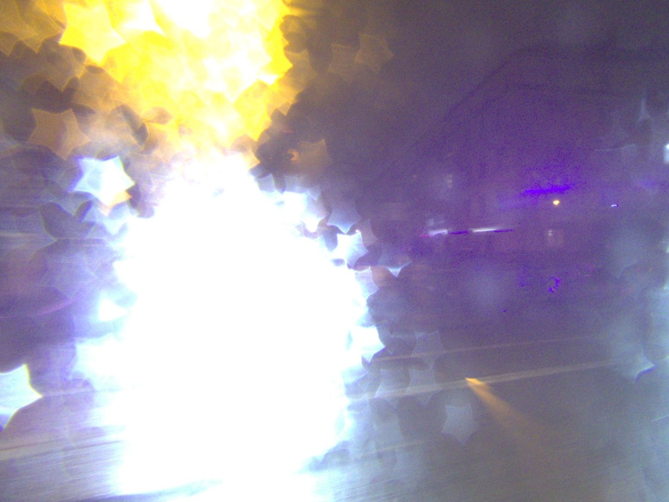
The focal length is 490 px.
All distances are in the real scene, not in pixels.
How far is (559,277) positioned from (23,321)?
14976 mm

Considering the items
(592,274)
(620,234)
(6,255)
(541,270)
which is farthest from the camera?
(620,234)

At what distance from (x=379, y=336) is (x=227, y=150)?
19474 millimetres

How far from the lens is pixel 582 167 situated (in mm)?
34950

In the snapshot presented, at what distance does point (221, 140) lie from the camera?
1057 inches

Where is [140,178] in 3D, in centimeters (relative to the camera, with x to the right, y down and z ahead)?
(-894, -324, 2403)

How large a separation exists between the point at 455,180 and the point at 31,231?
128 ft

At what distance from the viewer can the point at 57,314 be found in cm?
1286

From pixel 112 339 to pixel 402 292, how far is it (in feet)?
33.4

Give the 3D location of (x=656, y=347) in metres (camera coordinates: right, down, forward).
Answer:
(5.11, 1.47, 7.32)

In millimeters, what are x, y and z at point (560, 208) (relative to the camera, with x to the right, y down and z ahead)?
(16625, -3027, 34709)

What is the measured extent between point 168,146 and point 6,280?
16.4 m

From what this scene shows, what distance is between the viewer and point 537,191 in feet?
114

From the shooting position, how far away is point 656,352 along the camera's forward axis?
23.1 ft

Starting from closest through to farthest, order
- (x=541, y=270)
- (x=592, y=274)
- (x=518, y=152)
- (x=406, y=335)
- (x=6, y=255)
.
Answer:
(x=406, y=335) < (x=6, y=255) < (x=541, y=270) < (x=592, y=274) < (x=518, y=152)

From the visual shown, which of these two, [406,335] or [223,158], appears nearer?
[406,335]

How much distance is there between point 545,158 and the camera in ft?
114

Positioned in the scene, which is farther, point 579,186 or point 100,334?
point 579,186

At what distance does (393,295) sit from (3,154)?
1201 cm

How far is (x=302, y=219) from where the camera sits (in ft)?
186

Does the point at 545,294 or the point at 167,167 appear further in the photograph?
the point at 167,167

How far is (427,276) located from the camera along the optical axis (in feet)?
51.1

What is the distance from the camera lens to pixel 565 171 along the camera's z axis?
34.9m
